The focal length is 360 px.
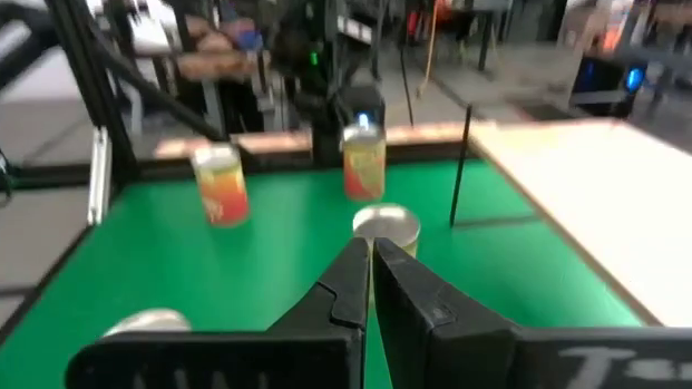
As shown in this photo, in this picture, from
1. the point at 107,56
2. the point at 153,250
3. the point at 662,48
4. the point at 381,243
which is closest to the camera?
the point at 381,243

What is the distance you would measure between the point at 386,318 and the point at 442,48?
15.573 feet

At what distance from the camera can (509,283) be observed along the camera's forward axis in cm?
42.0

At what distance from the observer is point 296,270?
1.460 ft

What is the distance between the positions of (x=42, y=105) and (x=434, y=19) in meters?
3.960

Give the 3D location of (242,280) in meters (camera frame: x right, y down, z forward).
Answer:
(-0.124, 0.102, 0.432)

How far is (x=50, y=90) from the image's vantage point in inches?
122.39

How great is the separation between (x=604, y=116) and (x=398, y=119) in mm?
1767

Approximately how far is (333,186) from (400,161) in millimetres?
144

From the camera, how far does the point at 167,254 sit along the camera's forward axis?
47.3 cm

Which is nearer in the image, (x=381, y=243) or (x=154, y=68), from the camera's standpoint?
(x=381, y=243)

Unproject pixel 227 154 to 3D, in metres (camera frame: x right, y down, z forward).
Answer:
(-0.165, -0.056, 0.506)

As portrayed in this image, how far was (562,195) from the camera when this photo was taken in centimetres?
31.7

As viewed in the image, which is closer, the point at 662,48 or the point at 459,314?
the point at 459,314

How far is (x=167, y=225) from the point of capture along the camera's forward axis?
527mm

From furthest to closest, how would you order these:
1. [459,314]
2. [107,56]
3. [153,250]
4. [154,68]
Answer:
1. [154,68]
2. [107,56]
3. [153,250]
4. [459,314]

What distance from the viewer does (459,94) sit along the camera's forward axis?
3.699 metres

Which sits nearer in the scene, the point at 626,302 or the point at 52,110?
the point at 626,302

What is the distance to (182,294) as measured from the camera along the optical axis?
412 millimetres

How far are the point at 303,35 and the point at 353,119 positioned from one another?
0.204 m

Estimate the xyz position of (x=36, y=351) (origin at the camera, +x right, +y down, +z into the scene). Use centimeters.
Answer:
(-30.6, 15.5, 35.1)

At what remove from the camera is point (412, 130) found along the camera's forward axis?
796mm

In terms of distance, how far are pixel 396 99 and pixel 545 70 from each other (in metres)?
2.172
